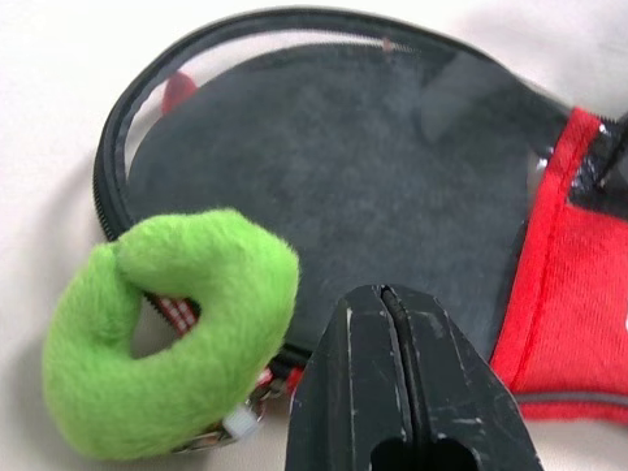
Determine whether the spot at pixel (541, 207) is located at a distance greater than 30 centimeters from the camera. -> Nope
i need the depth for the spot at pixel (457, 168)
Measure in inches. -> 7.2 inches
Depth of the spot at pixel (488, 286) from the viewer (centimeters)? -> 15.5 centimeters
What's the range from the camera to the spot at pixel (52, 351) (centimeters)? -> 11.6 centimeters
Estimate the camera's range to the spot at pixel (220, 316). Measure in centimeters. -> 10.6 centimeters
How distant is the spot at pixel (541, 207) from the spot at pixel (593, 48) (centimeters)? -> 19.3 centimeters
